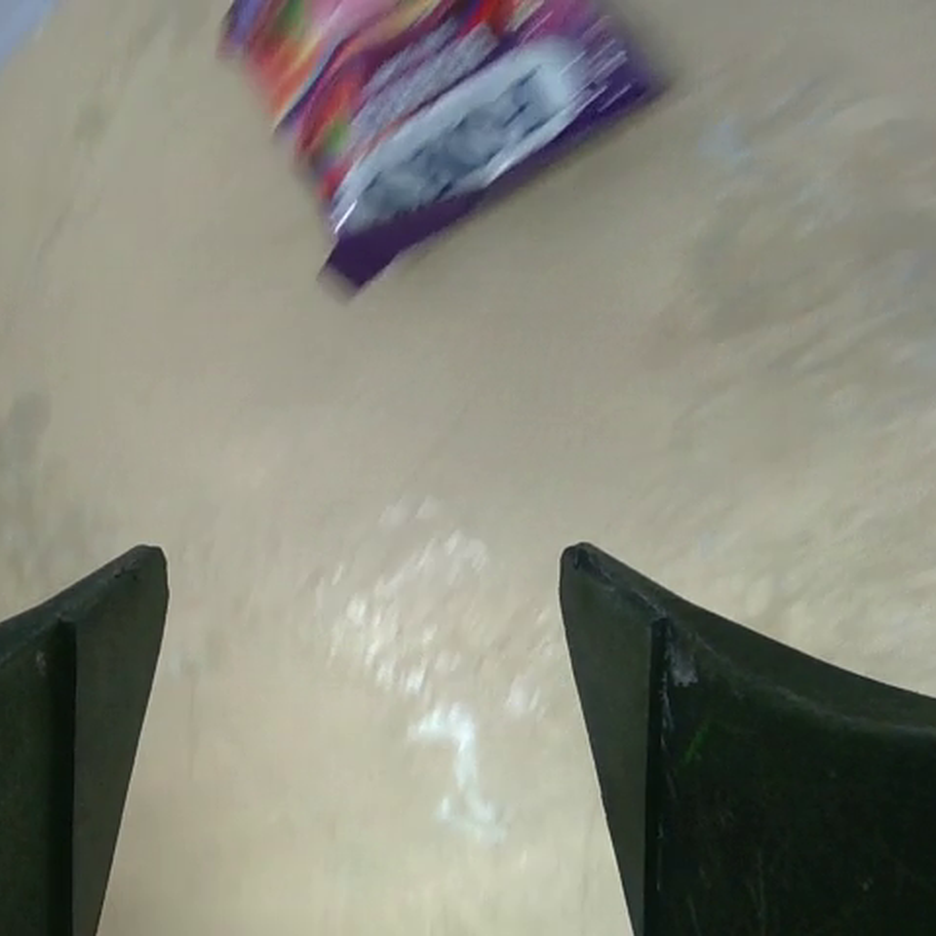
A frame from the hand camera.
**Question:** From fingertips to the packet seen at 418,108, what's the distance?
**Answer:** 210 millimetres

